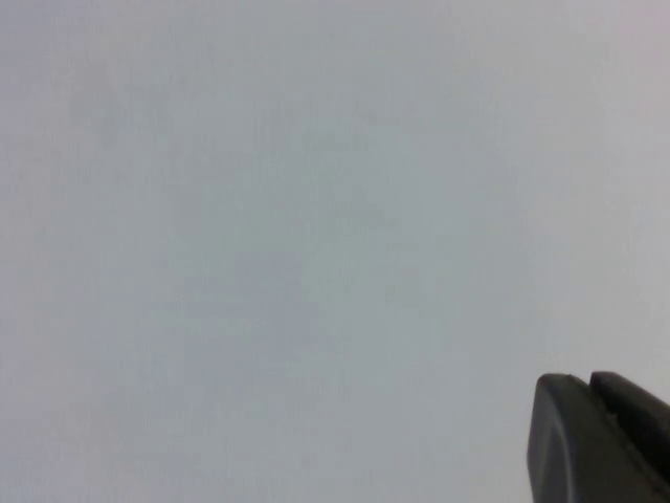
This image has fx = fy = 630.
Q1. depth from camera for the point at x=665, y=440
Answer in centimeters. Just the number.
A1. 8.7

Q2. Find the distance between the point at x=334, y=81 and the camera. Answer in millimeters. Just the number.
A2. 407

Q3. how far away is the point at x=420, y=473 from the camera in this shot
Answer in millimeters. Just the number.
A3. 440

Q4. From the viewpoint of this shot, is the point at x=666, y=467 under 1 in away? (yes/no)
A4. no

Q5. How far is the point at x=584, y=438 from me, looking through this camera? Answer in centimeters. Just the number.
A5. 8.7

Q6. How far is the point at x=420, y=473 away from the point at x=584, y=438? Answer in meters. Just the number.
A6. 0.375

